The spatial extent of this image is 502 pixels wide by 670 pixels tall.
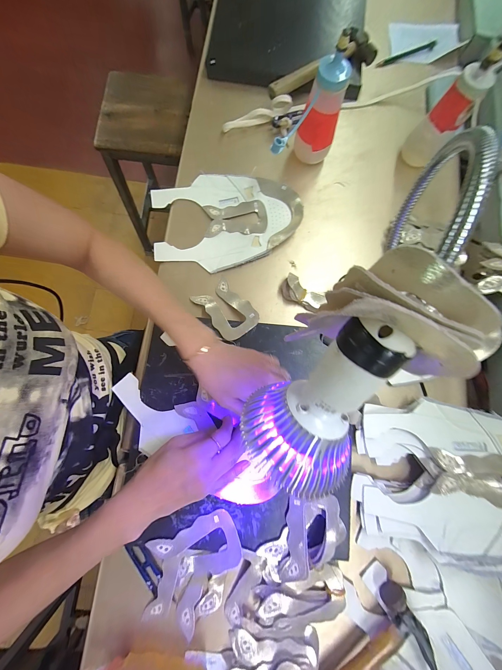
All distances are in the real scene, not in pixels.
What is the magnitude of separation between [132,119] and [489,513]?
3.738ft

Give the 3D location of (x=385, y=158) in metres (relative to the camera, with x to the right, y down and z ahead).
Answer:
(0.251, -0.330, 0.441)

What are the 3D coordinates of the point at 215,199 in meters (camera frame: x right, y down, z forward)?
(-0.062, -0.239, 0.415)

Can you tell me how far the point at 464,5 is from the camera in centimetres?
49.7

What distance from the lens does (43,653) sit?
593 mm

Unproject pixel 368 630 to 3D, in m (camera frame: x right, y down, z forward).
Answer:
(0.154, 0.388, 0.310)

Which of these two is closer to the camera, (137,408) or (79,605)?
(137,408)

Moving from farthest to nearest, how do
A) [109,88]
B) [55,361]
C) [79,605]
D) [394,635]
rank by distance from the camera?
1. [79,605]
2. [109,88]
3. [394,635]
4. [55,361]

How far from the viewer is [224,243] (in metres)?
0.40

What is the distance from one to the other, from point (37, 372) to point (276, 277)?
1.071 ft

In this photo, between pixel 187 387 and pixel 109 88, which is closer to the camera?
pixel 187 387

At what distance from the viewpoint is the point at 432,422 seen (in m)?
0.33

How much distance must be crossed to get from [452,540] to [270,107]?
72.2 centimetres

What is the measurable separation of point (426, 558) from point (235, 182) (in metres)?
0.65

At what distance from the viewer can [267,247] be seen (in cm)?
40.3

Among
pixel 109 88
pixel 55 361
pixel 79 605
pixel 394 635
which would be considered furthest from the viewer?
pixel 79 605

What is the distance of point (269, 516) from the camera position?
313 millimetres

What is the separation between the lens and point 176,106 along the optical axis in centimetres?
69.6

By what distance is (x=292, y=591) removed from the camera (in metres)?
0.31

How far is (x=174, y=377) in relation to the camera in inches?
13.49

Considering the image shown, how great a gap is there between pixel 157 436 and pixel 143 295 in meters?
0.19

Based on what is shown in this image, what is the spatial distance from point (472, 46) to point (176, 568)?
106.4cm
